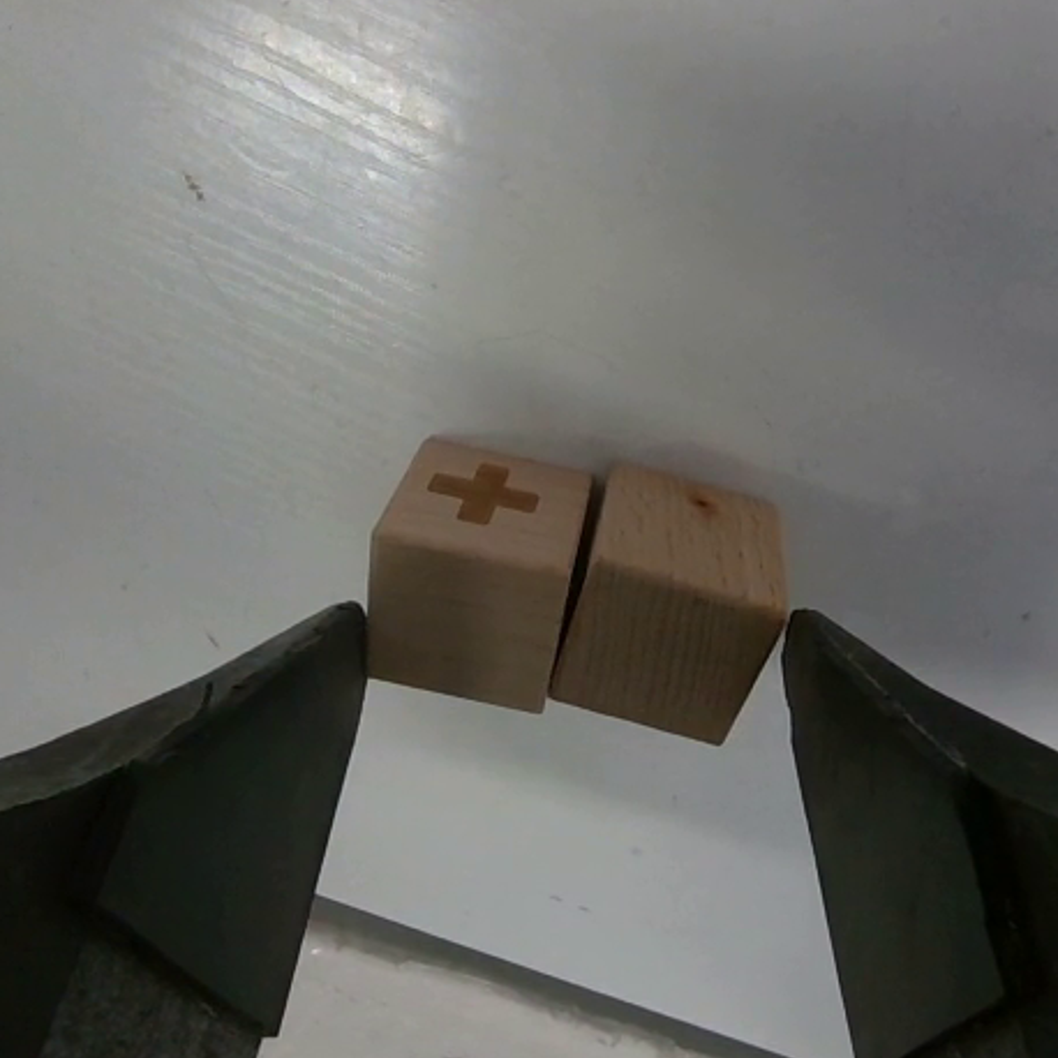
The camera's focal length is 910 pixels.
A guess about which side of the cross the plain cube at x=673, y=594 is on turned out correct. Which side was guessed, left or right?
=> right
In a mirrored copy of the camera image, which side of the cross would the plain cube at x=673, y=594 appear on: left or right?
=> left
